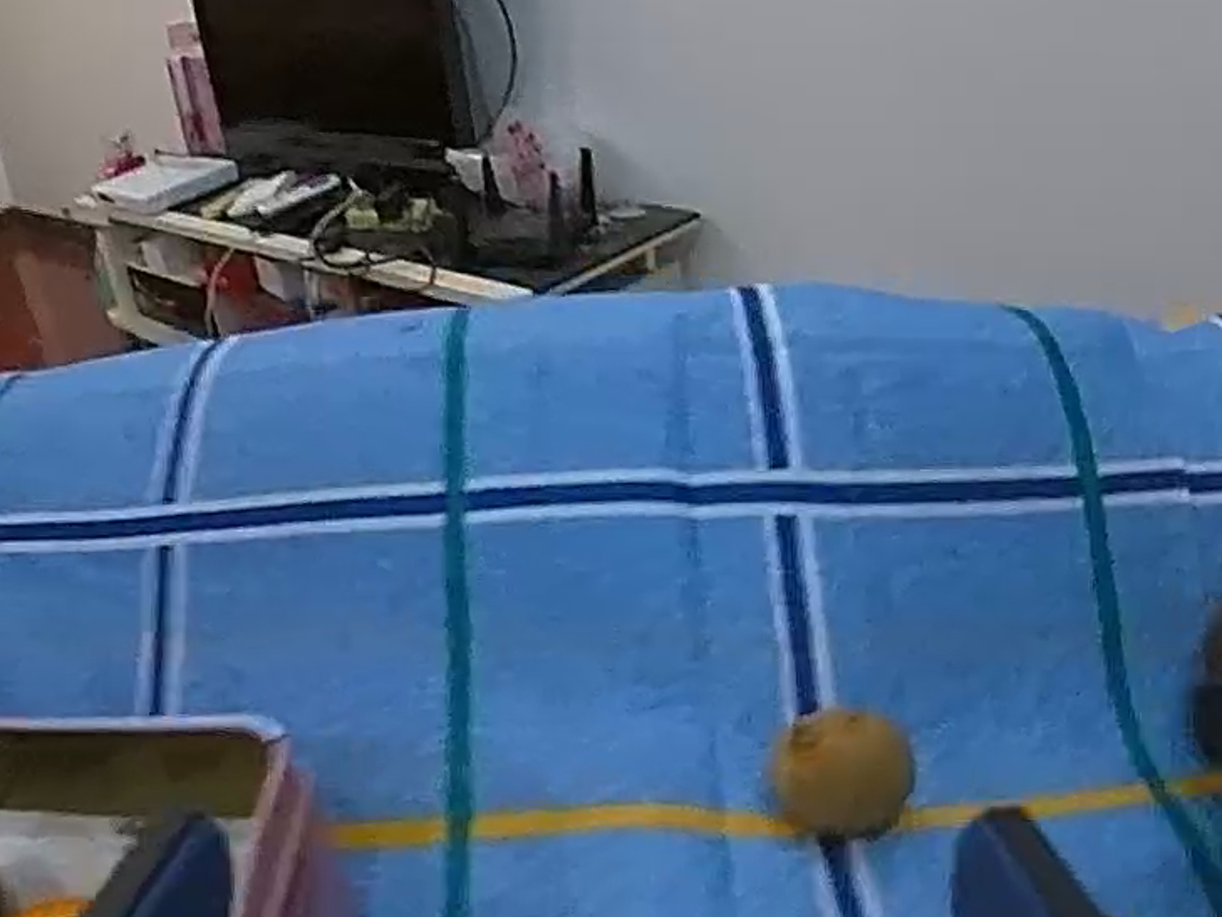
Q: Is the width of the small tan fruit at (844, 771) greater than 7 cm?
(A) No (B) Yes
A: (A)
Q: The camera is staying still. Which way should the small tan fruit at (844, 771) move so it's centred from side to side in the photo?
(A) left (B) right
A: (A)
